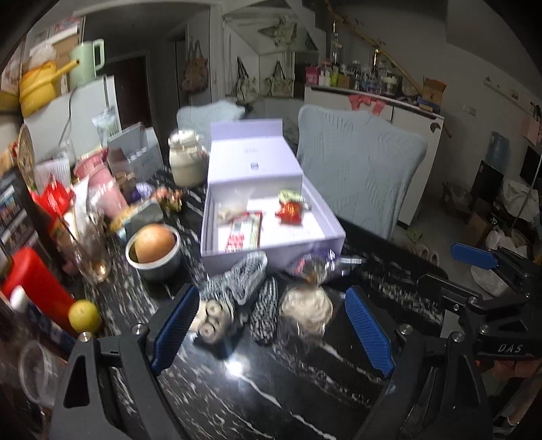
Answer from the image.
Calculate the distance from the point at (221, 320) to the open lilac box seen at (271, 217).
Options: 266 millimeters | 129 millimeters

266 millimeters

Calculate the distance from the point at (146, 233) to the point at (419, 89).
Options: 2034 millimeters | 3083 millimeters

2034 millimeters

Calculate the distance from the point at (394, 80) to the point at (205, 293).
Options: 427 millimeters | 203 millimeters | 1882 millimeters | 896 millimeters

1882 millimeters

Calculate the distance from the point at (187, 165) to the point at (143, 118).
Options: 1780 millimeters | 884 millimeters | 3584 millimeters | 7219 millimeters

3584 millimeters

